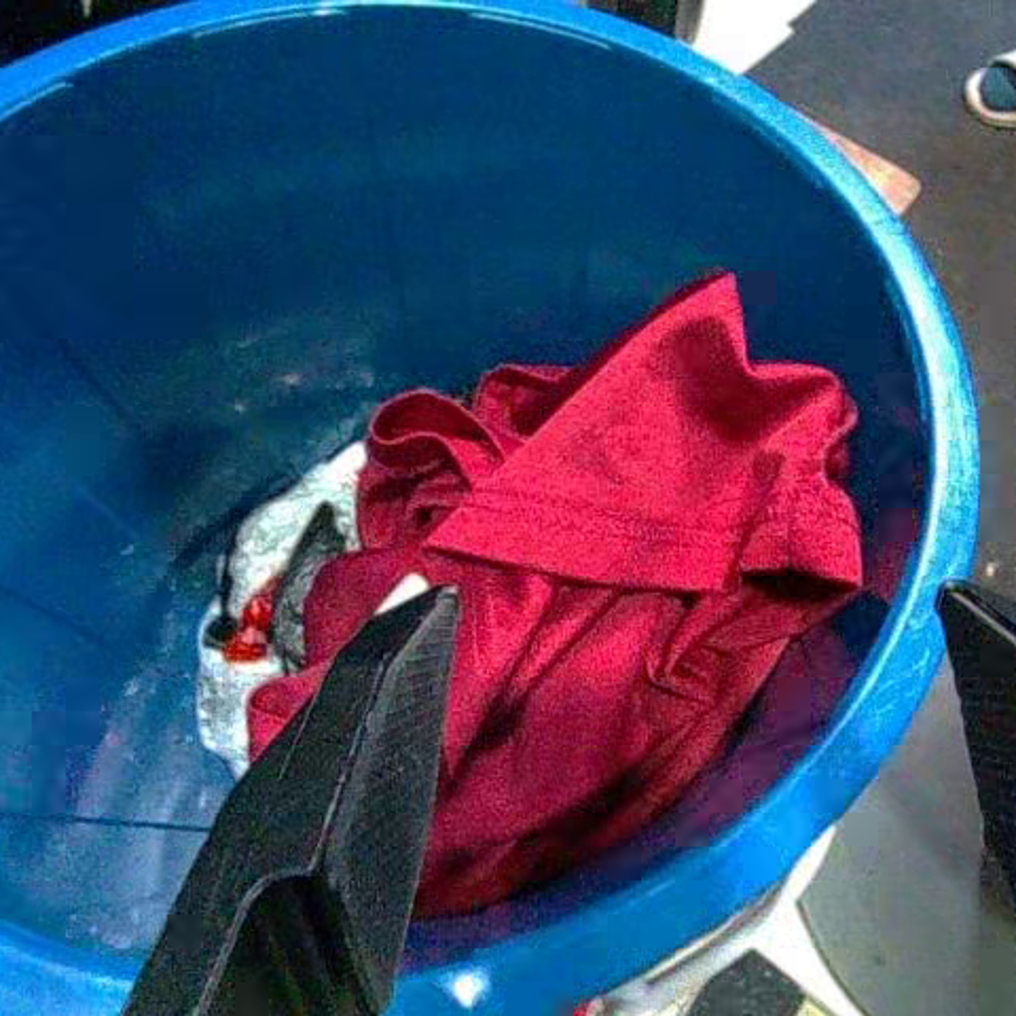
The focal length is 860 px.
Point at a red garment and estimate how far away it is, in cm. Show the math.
Pixel: (629, 574)
Endpoints: (380, 410), (727, 742)
Span in pixels = sqrt((727 - 380)^2 + (742 - 410)^2) = 480 px
Real span: about 15.5 cm
Distance from the camera = focal length * real span / span in pixels = 860 * 15.5 / 480 = 27.8 cm
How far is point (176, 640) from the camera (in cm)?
40.4
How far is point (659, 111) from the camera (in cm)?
29.0
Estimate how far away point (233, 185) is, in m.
0.310
